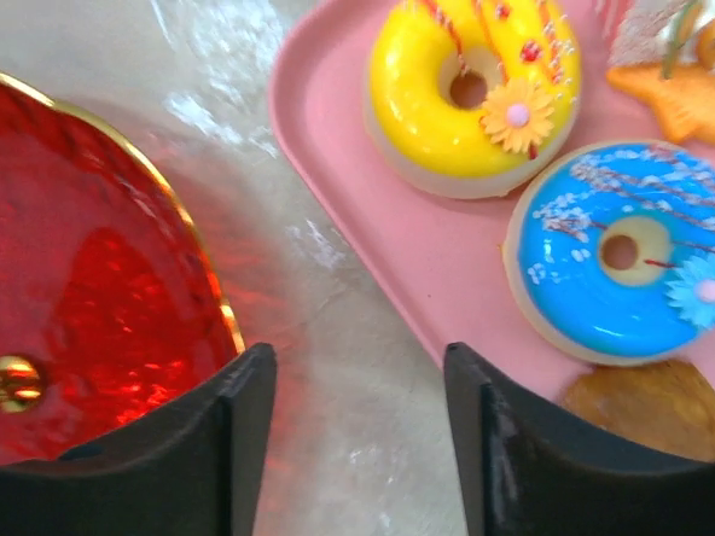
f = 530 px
If the wrist camera were aimed at the yellow doughnut located at (471, 91), which way should it pan to aim at the blue doughnut located at (628, 246), right or left? Right
If the image were rotated a full 360 degrees, which side would the yellow doughnut located at (471, 91) be on, left or right? Right
When the gripper slides sideways to push the blue doughnut located at (628, 246), which side of the gripper trails, right or left, from the camera's view? Left
